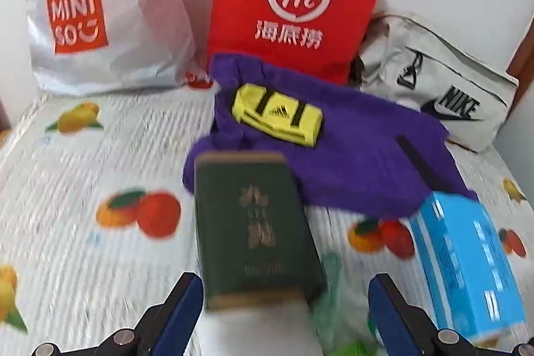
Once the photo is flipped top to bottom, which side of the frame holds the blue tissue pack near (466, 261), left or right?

right

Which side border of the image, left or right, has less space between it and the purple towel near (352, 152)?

right

